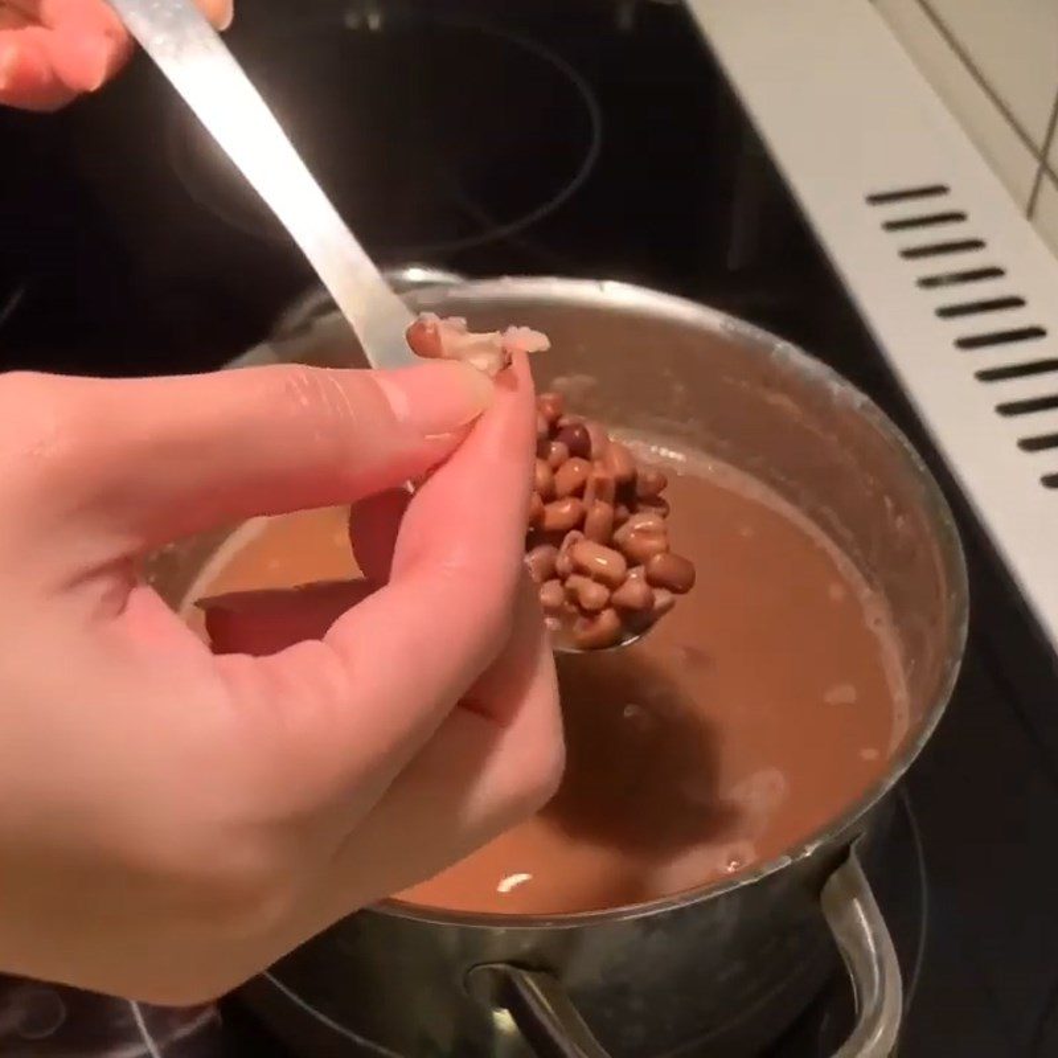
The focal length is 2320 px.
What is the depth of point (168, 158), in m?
0.703
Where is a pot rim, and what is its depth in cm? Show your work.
Pixel: (862, 409)
Endpoints: (714, 308), (730, 890)
Span in the image = sqrt((730 - 714)**2 + (890 - 308)**2) = 582 px
Physical span ~ 14.5 cm
Distance = focal length * physical span / span in the image = 2320 * 14.5 / 582 = 57.8 cm
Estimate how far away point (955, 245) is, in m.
0.648
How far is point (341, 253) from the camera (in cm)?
53.7
